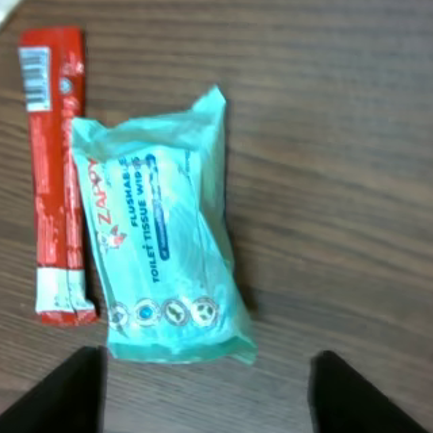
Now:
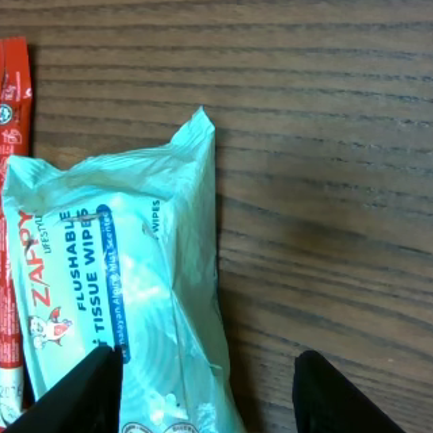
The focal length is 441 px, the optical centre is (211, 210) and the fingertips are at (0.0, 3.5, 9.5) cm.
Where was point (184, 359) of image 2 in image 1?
[205, 257]
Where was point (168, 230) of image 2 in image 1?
[196, 171]
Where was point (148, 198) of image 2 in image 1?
[181, 149]
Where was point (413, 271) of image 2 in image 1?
[357, 200]
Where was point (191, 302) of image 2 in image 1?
[210, 220]
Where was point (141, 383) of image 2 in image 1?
[176, 273]
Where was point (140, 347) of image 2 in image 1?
[175, 249]
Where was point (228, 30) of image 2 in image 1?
[233, 27]
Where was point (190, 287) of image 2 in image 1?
[209, 210]
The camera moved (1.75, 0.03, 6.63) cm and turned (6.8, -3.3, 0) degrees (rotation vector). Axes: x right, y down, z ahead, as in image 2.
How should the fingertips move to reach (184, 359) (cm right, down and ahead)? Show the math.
In image 1: (205, 257)
Lens distortion: small
Corrected for the turn = (205, 257) rotated by (-6.8, 3.3, 0) degrees = (231, 311)
Shift in y = 311 - 359 = -48 px
Pixels from centre = 311 - 210 = 101 px
Depth = (focal length * move down - pixels from centre * move ahead) / shift = (441 * 0.03 - 101 * 6.63) / (-48) = (13.23 - 669.63) / (-48) = -656.4 / (-48) = 13.7 cm
Right of the camera = (x - centre x) * depth / focal length = (184 - 211) * 13.7 / 441 = -0.8 cm
Down from the camera = (y - centre y) * depth / focal length = (359 - 210) * 13.7 / 441 = 4.6 cm
Offset = (right, down, depth) - fingertips = (-0.8, 4.6, 13.7) - (0.0, 3.5, 9.5) = (-0.8, 1.1, 4.2) cm
If I closed now, would that point be between the fingertips? no
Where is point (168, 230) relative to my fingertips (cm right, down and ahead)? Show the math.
In image 1: (196, 171)
Lens distortion: small
Corrected for the turn = (196, 171) rotated by (-6.8, 3.3, 0) degrees = (221, 223)
Shift in x = 221 - 168 = 53 px
Pixels from centre = 221 - 211 = 10 px
Depth = (focal length * move right - pixels from centre * move ahead) / shift = (441 * 1.75 - 10 * 6.63) / 53 = (771.75 - 66.3) / 53 = 705.45 / 53 = 13.3 cm
Right of the camera = (x - centre x) * depth / focal length = (168 - 211) * 13.3 / 441 = -1.3 cm
Down from the camera = (y - centre y) * depth / focal length = (230 - 210) * 13.3 / 441 = 0.6 cm
Offset = (right, down, depth) - fingertips = (-1.3, 0.6, 13.3) - (0.0, 3.5, 9.5) = (-1.3, -2.9, 3.8) cm
If I closed now, would that point be between the fingertips? no
